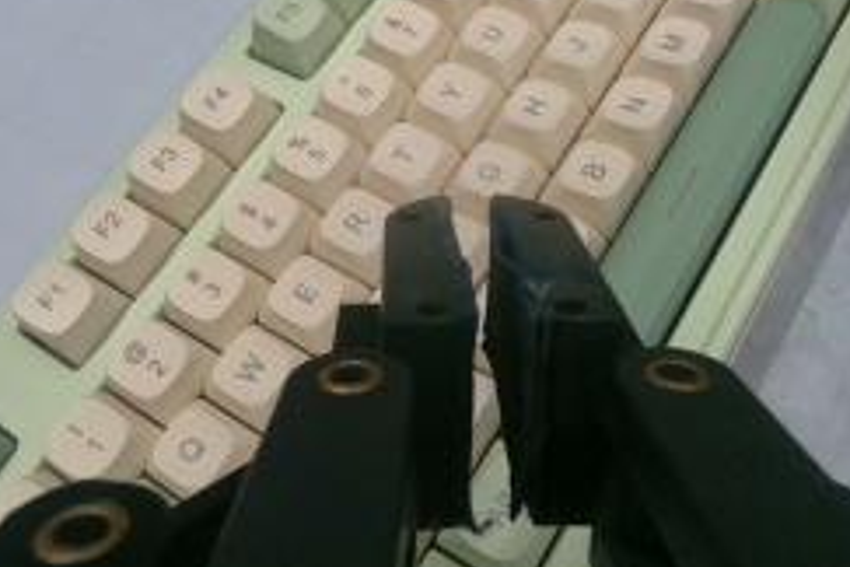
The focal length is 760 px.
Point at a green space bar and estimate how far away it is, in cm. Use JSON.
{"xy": [669, 236], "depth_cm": 14.9}
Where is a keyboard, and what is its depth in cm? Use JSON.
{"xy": [596, 54], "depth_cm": 16.9}
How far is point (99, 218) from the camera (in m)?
0.164
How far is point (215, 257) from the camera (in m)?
0.158
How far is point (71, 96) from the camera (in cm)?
24.0
